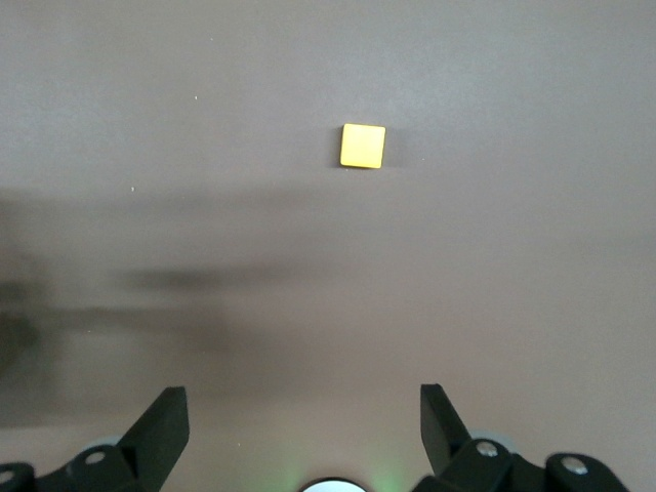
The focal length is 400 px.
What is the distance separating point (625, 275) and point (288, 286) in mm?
497

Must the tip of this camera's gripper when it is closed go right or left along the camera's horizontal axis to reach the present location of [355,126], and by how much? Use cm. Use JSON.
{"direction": "right", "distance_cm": 4.1}

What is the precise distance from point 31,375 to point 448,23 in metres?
0.806

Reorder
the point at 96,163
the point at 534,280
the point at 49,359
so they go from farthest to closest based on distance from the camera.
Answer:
the point at 49,359, the point at 534,280, the point at 96,163

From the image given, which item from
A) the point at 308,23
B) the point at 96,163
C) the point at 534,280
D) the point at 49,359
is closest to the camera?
the point at 308,23

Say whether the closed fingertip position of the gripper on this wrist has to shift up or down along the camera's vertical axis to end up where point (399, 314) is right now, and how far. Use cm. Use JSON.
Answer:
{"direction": "down", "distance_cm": 4.0}

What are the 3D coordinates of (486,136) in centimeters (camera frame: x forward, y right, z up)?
(52.8, 20.8, 14.8)

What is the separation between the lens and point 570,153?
0.532 meters

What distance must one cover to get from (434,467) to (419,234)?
1.482ft

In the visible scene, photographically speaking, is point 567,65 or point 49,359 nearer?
point 567,65

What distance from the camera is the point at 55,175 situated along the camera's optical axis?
21.50 inches

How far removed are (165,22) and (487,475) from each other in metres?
0.578

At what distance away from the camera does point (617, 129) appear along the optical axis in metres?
0.523

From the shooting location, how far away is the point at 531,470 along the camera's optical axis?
0.103m

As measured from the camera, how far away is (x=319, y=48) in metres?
0.501

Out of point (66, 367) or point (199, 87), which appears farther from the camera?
point (66, 367)

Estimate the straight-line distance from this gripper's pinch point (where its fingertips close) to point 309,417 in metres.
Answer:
0.533

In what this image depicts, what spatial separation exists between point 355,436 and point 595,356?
1.318ft

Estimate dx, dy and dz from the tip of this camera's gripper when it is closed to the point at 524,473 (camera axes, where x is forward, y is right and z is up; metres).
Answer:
(-0.062, 0.061, 0.002)

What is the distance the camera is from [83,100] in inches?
20.45

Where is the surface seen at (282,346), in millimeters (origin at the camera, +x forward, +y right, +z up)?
(614, -75, -154)

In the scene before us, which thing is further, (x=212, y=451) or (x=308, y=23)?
(x=212, y=451)

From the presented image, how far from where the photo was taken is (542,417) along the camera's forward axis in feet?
2.116

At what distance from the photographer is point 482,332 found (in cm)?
60.4

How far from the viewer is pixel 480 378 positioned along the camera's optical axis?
0.626 meters

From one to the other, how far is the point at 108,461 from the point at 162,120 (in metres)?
0.508

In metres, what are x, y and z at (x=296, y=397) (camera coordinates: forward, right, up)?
(0.638, -0.054, -0.241)
